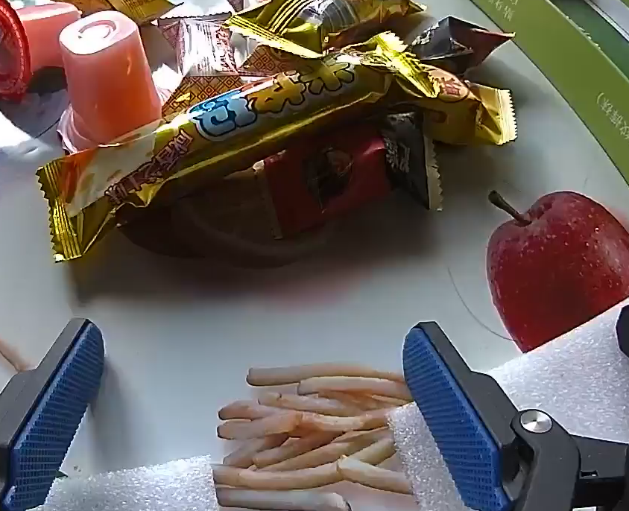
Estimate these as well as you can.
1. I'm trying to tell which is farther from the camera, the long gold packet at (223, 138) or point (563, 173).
point (563, 173)
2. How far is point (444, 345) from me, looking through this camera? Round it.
10 centimetres
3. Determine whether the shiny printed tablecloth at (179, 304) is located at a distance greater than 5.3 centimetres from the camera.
yep
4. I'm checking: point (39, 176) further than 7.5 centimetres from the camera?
yep
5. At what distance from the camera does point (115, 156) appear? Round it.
12 centimetres
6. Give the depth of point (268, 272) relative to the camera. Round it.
13 centimetres
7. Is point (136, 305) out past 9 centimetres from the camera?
yep
